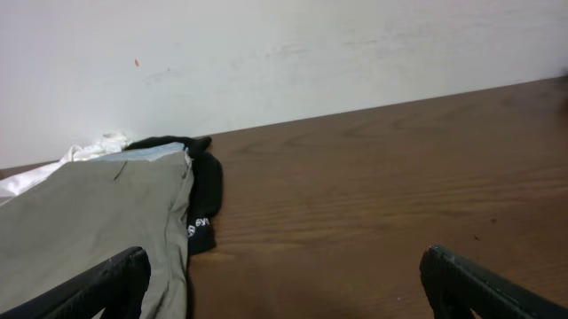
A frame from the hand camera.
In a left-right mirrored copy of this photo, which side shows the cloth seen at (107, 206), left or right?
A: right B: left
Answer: A
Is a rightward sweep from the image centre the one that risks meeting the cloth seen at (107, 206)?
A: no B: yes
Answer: A
